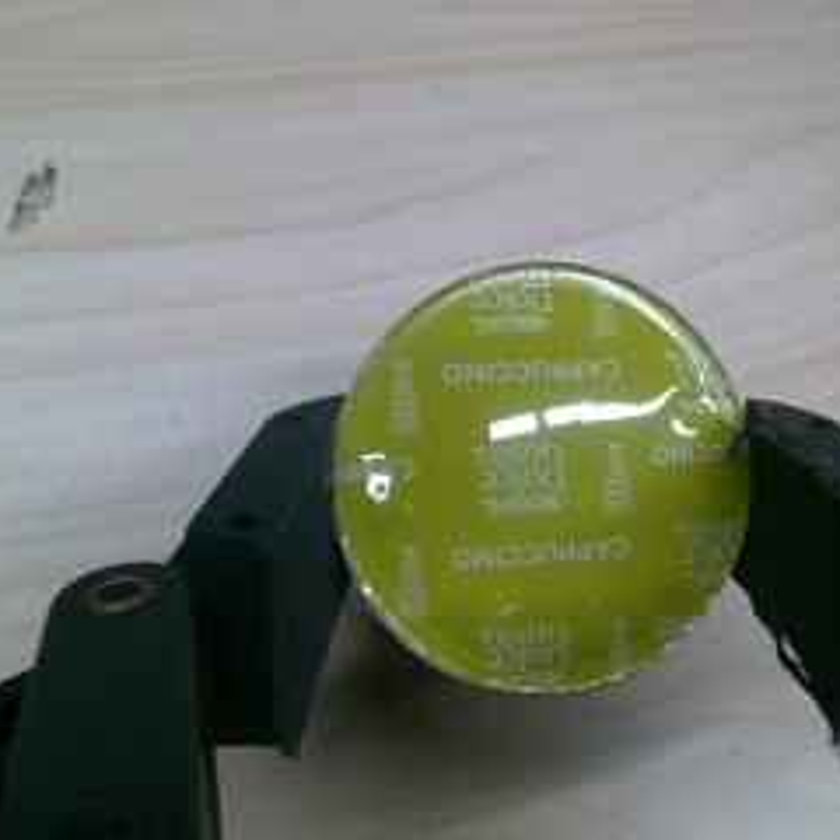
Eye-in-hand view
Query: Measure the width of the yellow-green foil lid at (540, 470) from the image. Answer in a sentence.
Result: It measures about 4.6cm.
